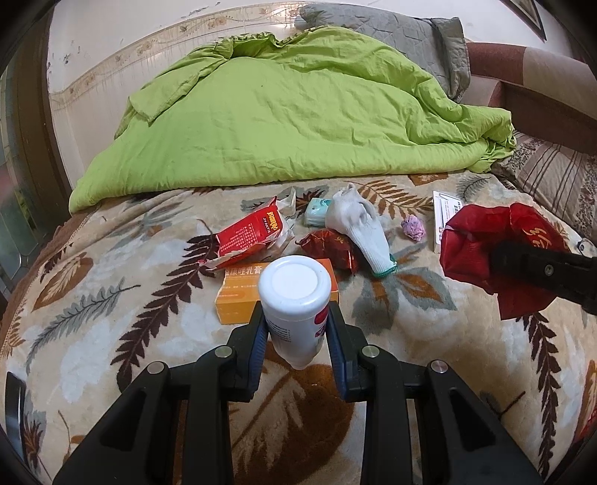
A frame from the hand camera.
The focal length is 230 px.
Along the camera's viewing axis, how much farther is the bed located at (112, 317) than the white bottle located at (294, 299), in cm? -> around 9.3 cm
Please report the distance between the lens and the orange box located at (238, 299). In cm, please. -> around 18.1 cm
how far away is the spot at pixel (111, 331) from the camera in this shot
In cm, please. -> around 16.5 cm
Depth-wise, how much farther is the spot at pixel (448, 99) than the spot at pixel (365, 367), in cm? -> around 37.5 cm
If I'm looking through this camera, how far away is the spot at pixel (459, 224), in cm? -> around 10.0 cm
